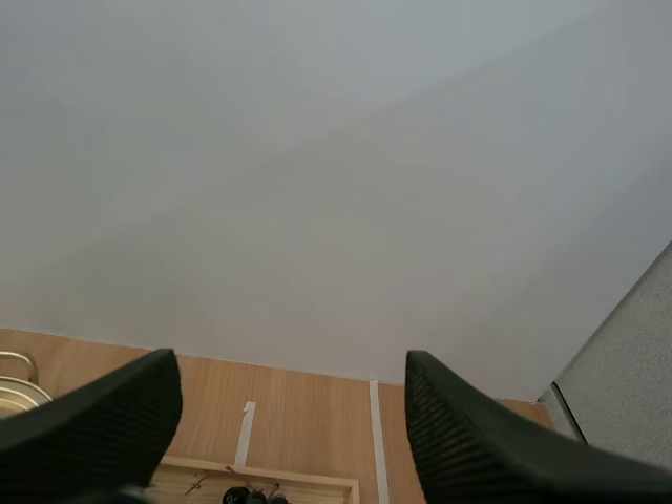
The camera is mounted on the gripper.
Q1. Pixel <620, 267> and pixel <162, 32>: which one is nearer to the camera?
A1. pixel <162, 32>

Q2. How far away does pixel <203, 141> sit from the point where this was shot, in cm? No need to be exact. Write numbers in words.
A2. thirty-seven centimetres

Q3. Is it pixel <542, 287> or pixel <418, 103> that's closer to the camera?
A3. pixel <418, 103>

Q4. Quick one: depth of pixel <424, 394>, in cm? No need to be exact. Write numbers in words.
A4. ten centimetres

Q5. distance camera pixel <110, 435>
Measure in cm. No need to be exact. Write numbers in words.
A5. eight centimetres

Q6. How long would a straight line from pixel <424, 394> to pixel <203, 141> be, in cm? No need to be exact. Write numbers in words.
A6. thirty-four centimetres

